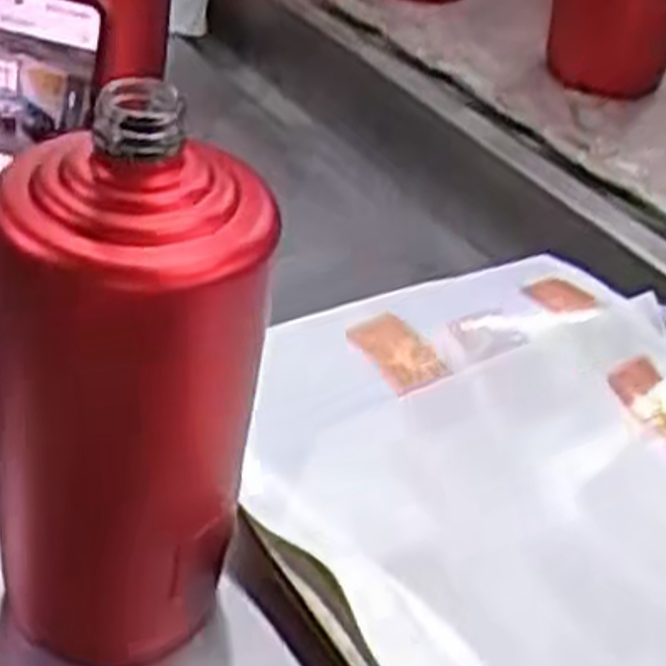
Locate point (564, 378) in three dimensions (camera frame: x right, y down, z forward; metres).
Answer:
(0.102, 0.020, 0.547)

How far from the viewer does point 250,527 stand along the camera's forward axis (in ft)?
1.434

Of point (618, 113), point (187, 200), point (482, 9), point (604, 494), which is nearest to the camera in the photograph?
point (187, 200)

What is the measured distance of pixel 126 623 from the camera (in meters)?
0.411

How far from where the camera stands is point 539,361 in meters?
0.550

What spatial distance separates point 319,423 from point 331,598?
0.088 metres

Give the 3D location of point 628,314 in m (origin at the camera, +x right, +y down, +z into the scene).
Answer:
(0.140, -0.009, 0.588)

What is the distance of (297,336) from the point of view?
0.523 metres

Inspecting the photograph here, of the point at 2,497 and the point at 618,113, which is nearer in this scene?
the point at 2,497

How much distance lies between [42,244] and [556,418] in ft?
0.908

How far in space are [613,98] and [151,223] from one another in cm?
54.0

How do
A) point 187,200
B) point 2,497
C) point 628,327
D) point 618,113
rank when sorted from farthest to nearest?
point 618,113, point 628,327, point 2,497, point 187,200

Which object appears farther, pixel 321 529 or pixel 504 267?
pixel 504 267

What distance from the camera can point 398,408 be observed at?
0.507 meters

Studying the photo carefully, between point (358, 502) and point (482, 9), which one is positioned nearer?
point (358, 502)

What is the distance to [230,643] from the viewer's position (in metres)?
0.433

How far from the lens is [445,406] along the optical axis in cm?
51.3

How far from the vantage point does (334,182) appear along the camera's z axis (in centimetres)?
72.0

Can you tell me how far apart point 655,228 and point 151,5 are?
305mm

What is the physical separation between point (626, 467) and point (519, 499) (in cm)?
5.6

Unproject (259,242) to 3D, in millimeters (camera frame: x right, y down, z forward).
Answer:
(-21, -26, 342)

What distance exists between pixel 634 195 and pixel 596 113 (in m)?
0.097

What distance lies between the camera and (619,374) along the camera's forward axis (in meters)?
0.559
